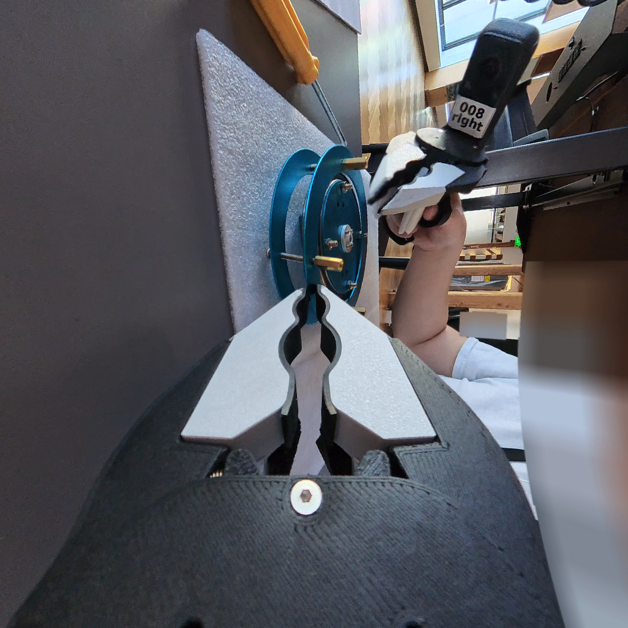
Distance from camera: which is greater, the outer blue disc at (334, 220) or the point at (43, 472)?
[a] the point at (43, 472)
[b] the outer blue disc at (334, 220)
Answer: [b] the outer blue disc at (334, 220)
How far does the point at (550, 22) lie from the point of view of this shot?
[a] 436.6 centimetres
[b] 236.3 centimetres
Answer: [a] 436.6 centimetres
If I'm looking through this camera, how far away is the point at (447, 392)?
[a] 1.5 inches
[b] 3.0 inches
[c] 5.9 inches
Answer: [b] 3.0 inches
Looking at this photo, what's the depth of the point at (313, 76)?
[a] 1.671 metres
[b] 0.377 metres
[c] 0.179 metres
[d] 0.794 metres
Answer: [c] 0.179 metres
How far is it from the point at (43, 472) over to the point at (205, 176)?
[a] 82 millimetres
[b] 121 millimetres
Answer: [b] 121 millimetres
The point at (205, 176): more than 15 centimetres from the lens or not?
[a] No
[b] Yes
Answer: [a] No
